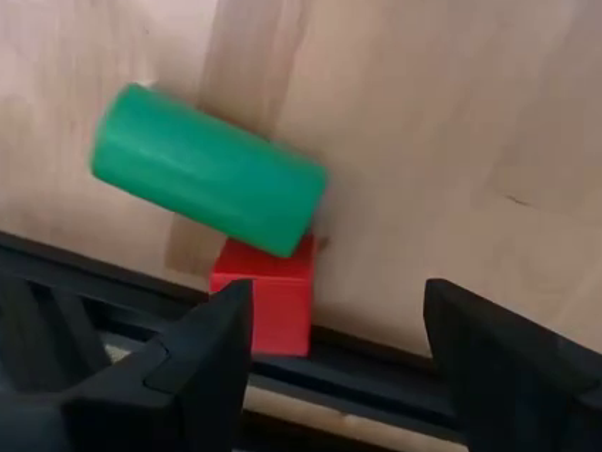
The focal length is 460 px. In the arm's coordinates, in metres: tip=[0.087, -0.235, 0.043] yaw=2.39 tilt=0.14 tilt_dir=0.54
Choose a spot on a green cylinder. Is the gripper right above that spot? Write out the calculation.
Green cylinder: pixel (206, 188)
Going straight down, the gripper lands at: (329, 211)
Offset right in the picture: about -0.033 m
Offset up in the picture: about 0.020 m
Picture right, in the arm's axes = (cos(yaw), sin(yaw)) = (cos(2.39), sin(2.39)) = (-0.731, 0.683)
Picture up, in the arm's axes = (-sin(yaw), cos(yaw)) = (-0.683, -0.731)
Move = offset right * picture right + offset up * picture up = -0.033 * (-0.731, 0.683) + 0.020 * (-0.683, -0.731) = (0.010, -0.037) m
Goal = tip + move = (0.087, -0.235) + (0.010, -0.037) = (0.097, -0.272) m
Distance to move = sqrt(0.010^2 + (-0.037)^2) = 0.038 m
Lined up (within 0.02 m)? 0.038 >= 0.02, so no
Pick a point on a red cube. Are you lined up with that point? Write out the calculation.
Red cube: pixel (264, 299)
Going straight down, the gripper lands at: (329, 211)
Offset right in the picture: about -0.019 m
Offset up in the picture: about -0.015 m
Picture right, in the arm's axes = (cos(yaw), sin(yaw)) = (cos(2.39), sin(2.39)) = (-0.731, 0.683)
Picture up, in the arm's axes = (-sin(yaw), cos(yaw)) = (-0.683, -0.731)
Move = offset right * picture right + offset up * picture up = -0.019 * (-0.731, 0.683) + (-0.015) * (-0.683, -0.731) = (0.024, -0.002) m
Goal = tip + move = (0.087, -0.235) + (0.024, -0.002) = (0.111, -0.237) m
Distance to move = sqrt(0.024^2 + (-0.002)^2) = 0.024 m
Lined up (within 0.02 m)? 0.024 >= 0.02, so no
